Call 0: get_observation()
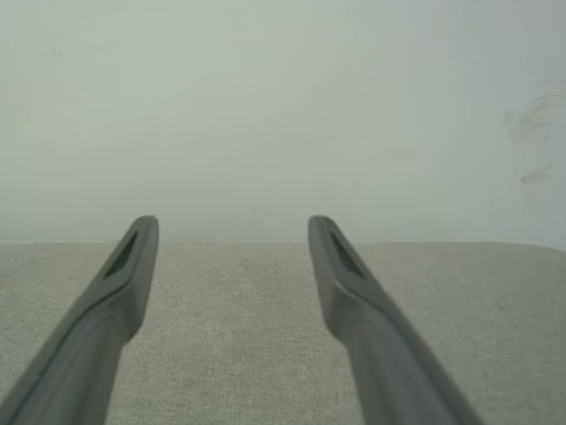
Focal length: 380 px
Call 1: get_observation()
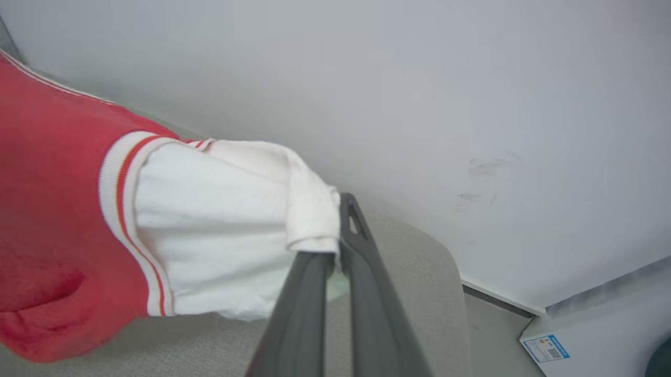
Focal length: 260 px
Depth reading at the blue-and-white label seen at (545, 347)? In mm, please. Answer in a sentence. Relative to the camera, the blue-and-white label seen at (545, 347) sits at a depth of 747 mm.
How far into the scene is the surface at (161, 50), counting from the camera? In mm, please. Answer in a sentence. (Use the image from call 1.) Relative to the camera, the surface at (161, 50) sits at a depth of 577 mm.
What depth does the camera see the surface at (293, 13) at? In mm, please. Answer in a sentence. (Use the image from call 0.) The estimated depth of the surface at (293, 13) from the camera is 541 mm.
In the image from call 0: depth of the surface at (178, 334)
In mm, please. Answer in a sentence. Seen from the camera, the surface at (178, 334) lies at a depth of 314 mm.
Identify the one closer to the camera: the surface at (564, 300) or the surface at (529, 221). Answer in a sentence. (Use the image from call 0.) Checking the surface at (564, 300) against the surface at (529, 221), the one with less depth is the surface at (564, 300).
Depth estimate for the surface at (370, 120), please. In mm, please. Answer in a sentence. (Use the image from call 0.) The surface at (370, 120) has a depth from the camera of 603 mm.
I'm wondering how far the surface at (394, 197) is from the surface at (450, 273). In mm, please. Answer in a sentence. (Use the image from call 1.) A string stretched from the surface at (450, 273) to the surface at (394, 197) would measure 245 mm.
